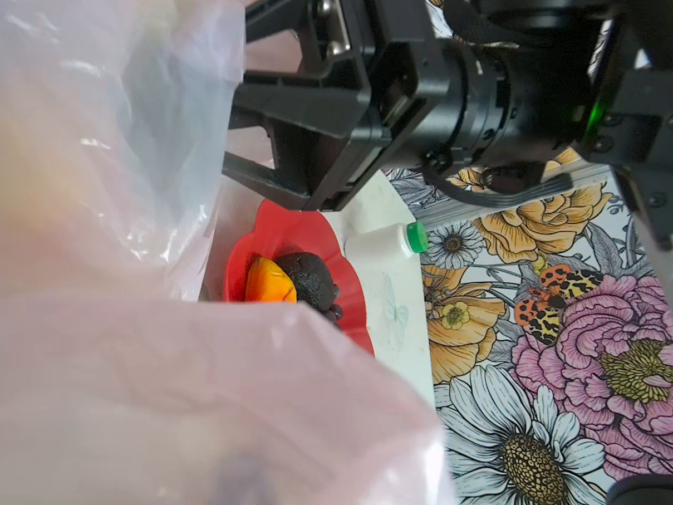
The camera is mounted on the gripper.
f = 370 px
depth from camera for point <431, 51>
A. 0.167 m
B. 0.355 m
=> A
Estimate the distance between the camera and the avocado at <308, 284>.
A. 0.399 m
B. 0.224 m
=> A
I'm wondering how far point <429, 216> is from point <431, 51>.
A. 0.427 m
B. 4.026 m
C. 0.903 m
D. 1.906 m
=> C
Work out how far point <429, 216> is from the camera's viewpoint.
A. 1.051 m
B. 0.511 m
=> A
